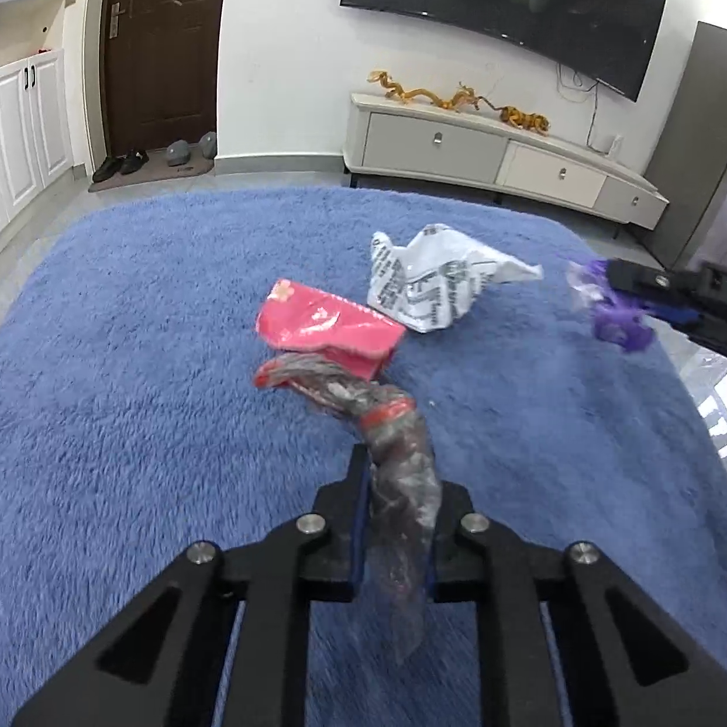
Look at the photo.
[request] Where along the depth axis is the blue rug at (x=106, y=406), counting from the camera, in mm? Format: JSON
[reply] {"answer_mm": 147}
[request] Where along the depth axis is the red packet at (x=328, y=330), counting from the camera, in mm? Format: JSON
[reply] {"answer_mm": 154}
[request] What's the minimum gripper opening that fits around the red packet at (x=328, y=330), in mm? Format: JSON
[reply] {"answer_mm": 28}
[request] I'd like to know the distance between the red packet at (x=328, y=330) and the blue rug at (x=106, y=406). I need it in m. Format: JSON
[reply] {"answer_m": 0.133}
